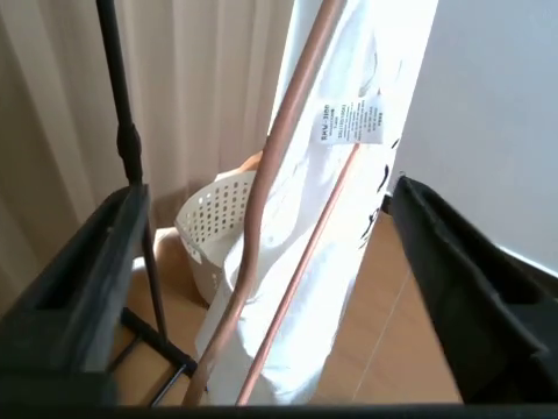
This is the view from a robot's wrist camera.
- 200 cm: is point <470, 183> farther than that from the camera?
A. No
B. Yes
- A
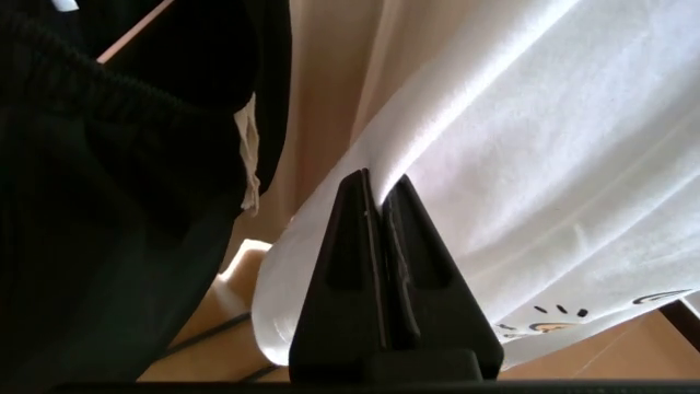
- 30 cm: is point <393, 78> farther than that from the camera?
A. No
B. Yes
- B
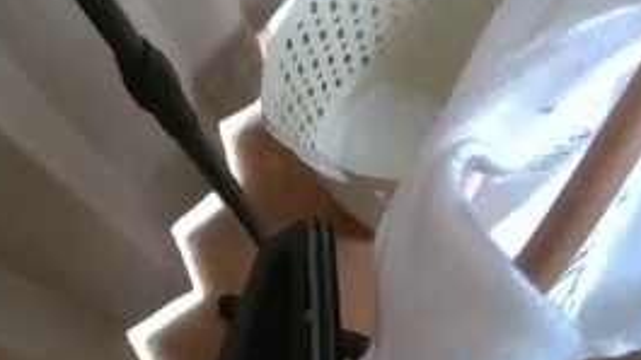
- 300 cm: is point <400, 39> farther than that from the camera?
A. Yes
B. No
- B
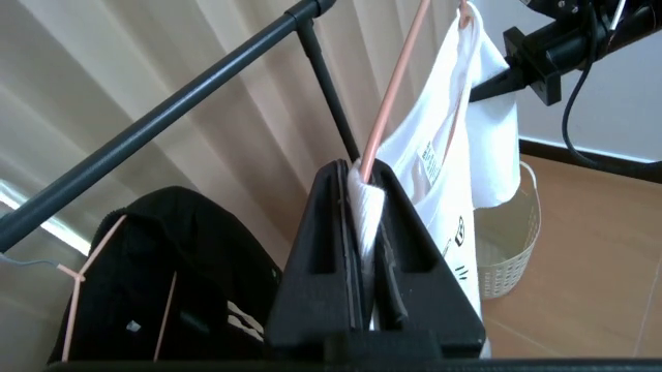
- 230 cm: is point <567, 315> farther than that from the camera?
A. No
B. Yes
- A
